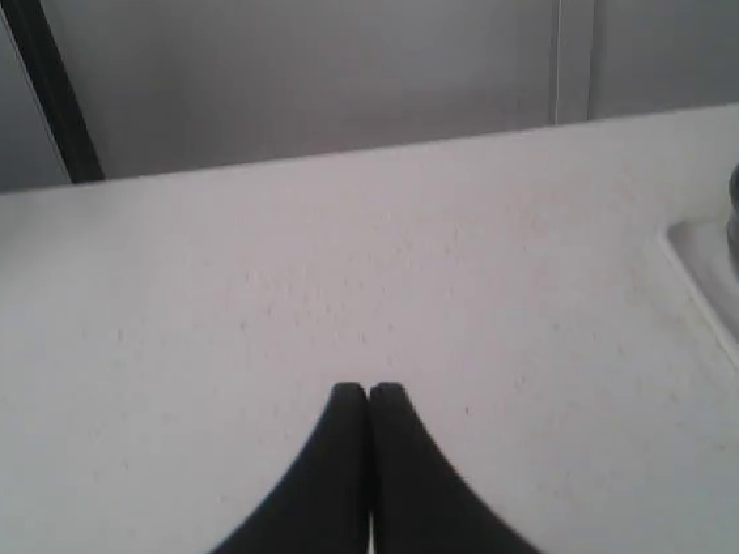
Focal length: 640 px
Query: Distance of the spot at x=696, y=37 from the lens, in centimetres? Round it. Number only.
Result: 107
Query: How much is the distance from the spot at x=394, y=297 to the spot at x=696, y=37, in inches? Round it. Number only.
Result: 35
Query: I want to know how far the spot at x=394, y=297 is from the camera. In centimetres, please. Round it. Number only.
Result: 47
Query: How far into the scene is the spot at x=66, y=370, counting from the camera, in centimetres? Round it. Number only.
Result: 45
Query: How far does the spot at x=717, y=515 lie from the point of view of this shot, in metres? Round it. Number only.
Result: 0.30
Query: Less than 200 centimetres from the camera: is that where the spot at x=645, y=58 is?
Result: Yes.
